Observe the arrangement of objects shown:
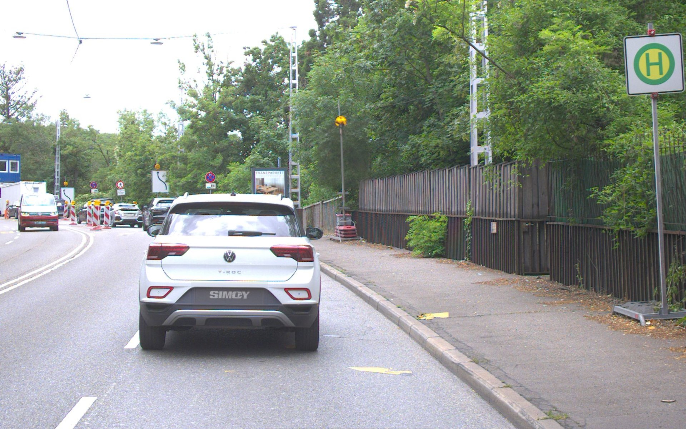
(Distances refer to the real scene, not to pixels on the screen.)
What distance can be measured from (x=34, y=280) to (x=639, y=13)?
12.0m

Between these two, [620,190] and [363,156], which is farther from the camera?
[363,156]

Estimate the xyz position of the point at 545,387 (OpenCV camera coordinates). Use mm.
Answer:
(1553, 1333, 9281)

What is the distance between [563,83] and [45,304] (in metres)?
7.92

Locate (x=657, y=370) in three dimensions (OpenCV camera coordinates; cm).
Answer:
(252, 127, 977)

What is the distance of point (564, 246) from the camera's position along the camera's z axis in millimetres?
18260

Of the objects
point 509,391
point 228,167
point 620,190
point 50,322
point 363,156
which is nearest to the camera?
point 509,391

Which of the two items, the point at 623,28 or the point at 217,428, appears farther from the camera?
the point at 623,28

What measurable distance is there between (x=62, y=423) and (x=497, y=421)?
2.98 meters

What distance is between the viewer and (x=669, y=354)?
10.7 m

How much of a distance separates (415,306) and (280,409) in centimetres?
737

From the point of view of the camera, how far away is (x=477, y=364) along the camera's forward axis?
35.0 feet

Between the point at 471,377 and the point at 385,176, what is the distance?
29.9m

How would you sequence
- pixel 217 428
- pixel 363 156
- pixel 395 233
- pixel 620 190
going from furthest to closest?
pixel 363 156 → pixel 395 233 → pixel 620 190 → pixel 217 428

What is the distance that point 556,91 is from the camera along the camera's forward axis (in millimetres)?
15576

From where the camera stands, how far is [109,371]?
1067cm

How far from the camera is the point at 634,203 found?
14.8m

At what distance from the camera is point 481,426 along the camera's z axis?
330 inches

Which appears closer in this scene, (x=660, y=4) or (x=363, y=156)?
(x=660, y=4)

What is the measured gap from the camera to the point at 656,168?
14.0 metres

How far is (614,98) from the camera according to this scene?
600 inches

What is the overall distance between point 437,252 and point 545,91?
447 inches

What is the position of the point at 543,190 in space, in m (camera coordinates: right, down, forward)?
(3.42, -0.34, 20.65)
